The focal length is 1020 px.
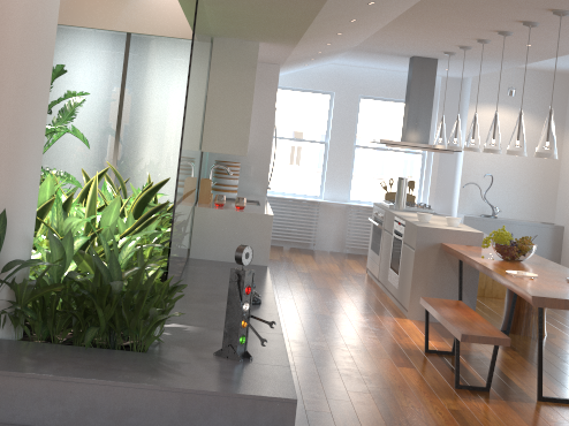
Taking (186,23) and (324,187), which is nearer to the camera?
(186,23)

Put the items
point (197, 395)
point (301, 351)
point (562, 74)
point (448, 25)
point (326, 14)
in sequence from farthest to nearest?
1. point (562, 74)
2. point (448, 25)
3. point (301, 351)
4. point (326, 14)
5. point (197, 395)

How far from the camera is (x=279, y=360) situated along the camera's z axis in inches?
204

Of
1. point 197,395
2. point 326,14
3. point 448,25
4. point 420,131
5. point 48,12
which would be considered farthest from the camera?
point 420,131

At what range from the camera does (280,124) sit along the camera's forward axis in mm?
13925

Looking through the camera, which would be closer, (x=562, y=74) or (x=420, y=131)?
(x=420, y=131)

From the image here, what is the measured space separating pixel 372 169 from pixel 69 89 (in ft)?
18.8

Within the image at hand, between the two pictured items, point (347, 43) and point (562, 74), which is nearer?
point (347, 43)

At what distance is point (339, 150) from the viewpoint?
545 inches

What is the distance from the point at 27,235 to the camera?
16.7 ft

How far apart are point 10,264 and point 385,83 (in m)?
9.56

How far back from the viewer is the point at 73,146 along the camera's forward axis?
9.29m

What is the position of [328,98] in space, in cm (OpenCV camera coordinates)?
(61, -157, 1392)

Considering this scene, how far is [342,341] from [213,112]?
227 centimetres

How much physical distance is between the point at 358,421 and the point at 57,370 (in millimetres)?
1825

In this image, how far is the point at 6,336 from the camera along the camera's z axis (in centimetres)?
508

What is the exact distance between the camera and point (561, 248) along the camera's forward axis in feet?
43.0

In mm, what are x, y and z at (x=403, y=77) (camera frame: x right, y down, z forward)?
(1625, -1845, 13806)

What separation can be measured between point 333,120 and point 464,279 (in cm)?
513

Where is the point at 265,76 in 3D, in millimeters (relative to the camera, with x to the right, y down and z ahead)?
(-209, -1501, 11148)

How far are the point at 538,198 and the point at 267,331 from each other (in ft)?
27.3

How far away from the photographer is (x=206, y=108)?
8663 mm

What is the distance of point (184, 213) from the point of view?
7.12 metres
